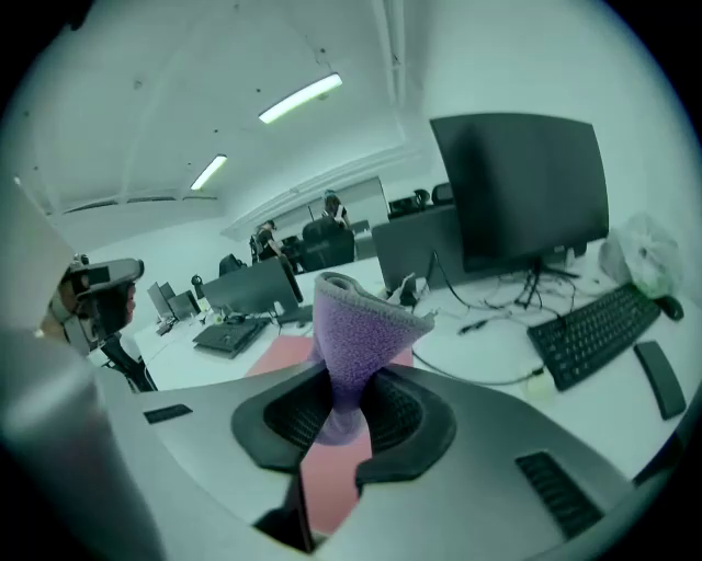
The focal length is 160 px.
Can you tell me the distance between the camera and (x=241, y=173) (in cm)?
323.3

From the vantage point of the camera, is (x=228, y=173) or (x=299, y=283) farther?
(x=228, y=173)

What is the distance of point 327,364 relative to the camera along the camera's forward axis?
0.286 feet

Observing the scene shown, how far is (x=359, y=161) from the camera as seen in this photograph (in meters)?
2.526

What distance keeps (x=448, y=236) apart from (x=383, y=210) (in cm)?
322.2

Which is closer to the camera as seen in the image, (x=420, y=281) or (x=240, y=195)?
(x=420, y=281)

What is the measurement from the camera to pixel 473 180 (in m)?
0.280

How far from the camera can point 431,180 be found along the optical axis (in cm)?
270.7

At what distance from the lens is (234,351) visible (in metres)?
0.486

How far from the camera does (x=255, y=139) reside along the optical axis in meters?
2.410

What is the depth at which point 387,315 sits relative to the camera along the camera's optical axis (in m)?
0.074

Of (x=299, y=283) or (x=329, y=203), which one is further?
(x=329, y=203)

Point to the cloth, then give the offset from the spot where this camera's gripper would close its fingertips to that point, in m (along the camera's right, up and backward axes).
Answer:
(360, 333), offset (0.013, 0.026, 0.030)

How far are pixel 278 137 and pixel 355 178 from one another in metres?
1.788

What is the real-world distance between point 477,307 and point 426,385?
0.429 meters

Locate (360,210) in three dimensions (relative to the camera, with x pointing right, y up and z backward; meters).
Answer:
(0.268, 1.472, -3.477)

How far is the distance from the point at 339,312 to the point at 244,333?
2.082 feet

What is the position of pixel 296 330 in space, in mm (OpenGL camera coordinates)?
(-185, -189, -569)
